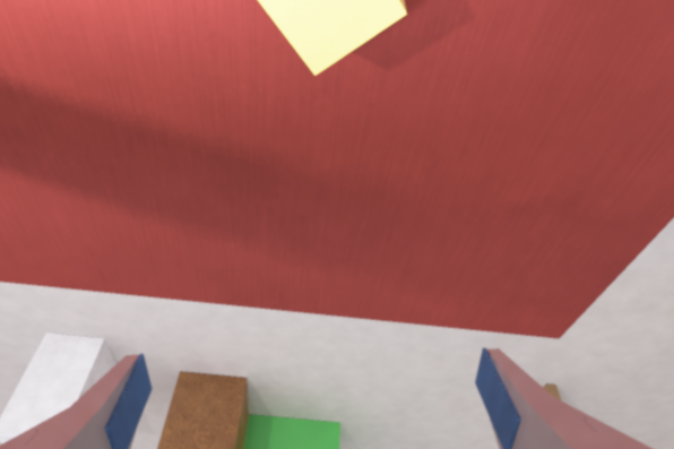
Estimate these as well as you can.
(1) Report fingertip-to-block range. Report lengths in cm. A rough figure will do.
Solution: 13
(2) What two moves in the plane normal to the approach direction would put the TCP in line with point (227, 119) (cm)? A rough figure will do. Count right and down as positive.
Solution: -5, -3
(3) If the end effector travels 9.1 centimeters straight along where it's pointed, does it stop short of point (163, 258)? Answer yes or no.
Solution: yes
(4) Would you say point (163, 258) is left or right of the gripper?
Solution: left
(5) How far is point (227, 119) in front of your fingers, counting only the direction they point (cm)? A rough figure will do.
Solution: 17
